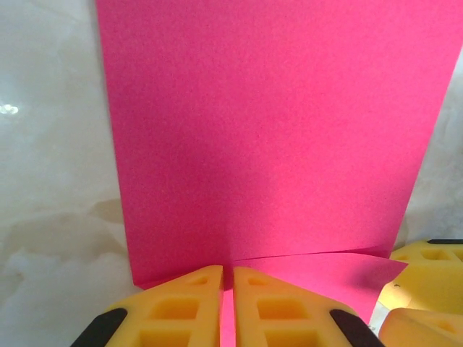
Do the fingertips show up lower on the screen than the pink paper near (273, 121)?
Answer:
yes
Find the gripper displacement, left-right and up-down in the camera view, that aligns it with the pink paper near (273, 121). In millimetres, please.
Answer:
right by 13 and up by 50
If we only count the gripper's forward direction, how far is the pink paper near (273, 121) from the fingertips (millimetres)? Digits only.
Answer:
13
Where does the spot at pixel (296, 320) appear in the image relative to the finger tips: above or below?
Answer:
below
